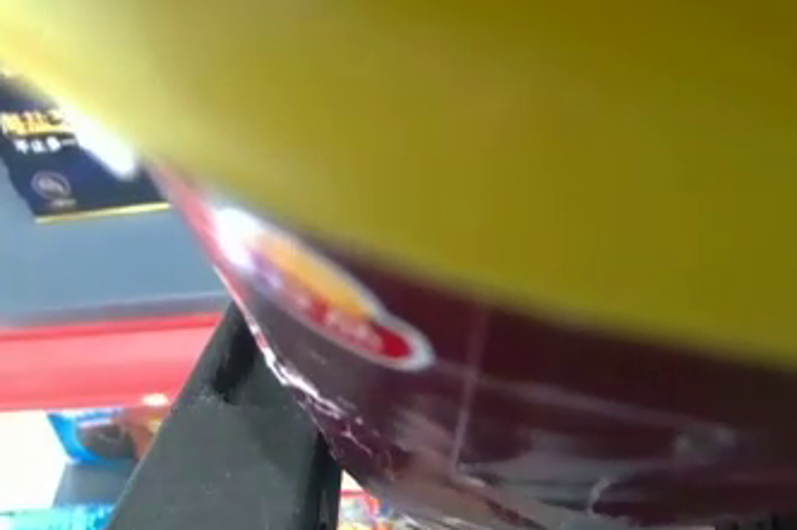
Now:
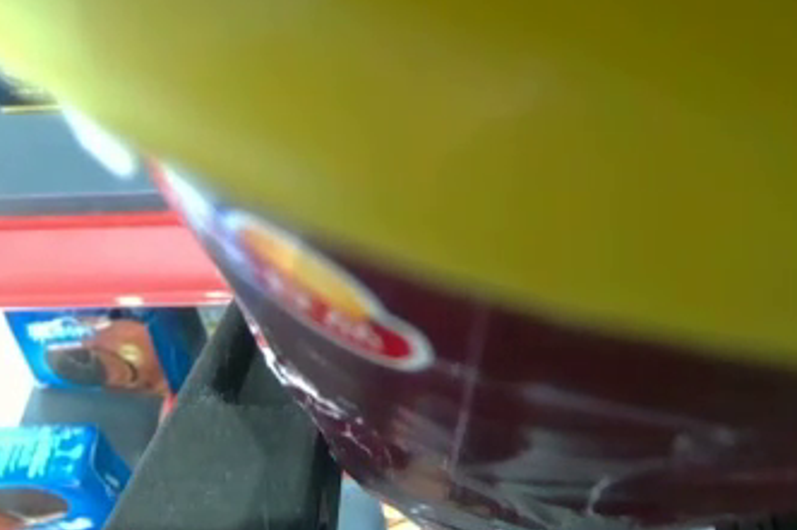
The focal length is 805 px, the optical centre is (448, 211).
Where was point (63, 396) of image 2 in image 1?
[96, 474]
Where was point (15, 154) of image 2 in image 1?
[51, 264]
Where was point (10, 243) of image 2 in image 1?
[50, 349]
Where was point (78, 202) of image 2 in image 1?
[111, 308]
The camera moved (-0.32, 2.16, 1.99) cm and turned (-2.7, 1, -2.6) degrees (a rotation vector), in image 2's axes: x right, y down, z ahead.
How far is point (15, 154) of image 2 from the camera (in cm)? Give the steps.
Match in image 1: (51, 264)
Lens distortion: small
Corrected for the turn = (51, 264) rotated by (2.7, -1, 2.6) degrees = (33, 208)
Shift in y = 208 - 154 = 54 px
Pixels from centre = 208 - 211 = -3 px
Depth = (focal length × move down - pixels from centre × move ahead) / shift = (805 × 2.16 - (-3) × 1.99) / 54 = (1738.8 - (-5.97)) / 54 = 1744.77 / 54 = 32.3 cm
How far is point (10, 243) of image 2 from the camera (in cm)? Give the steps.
Match in image 1: (50, 349)
Lens distortion: small
Corrected for the turn = (50, 349) rotated by (2.7, -1, 2.6) degrees = (30, 293)
Shift in y = 293 - 243 = 50 px
Pixels from centre = 293 - 211 = 82 px
Depth = (focal length × move down - pixels from centre × move ahead) / shift = (805 × 2.16 - 82 × 1.99) / 50 = (1738.8 - 163.18) / 50 = 1575.62 / 50 = 31.5 cm
